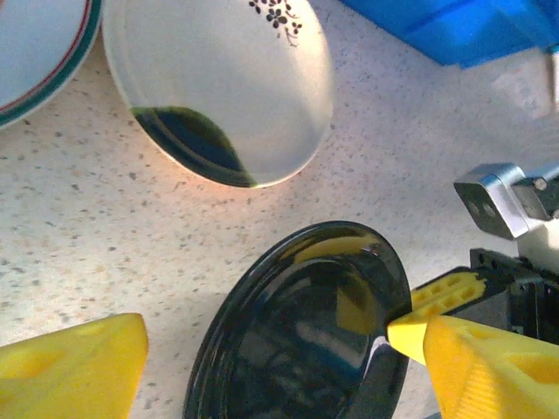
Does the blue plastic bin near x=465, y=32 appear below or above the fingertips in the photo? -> In the photo, the blue plastic bin near x=465, y=32 is above the fingertips.
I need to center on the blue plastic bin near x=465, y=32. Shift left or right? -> Right!
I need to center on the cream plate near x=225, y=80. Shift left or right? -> Left!
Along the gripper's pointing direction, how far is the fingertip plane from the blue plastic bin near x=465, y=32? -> 26.9 cm or so.
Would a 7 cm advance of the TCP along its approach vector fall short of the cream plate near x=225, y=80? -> yep
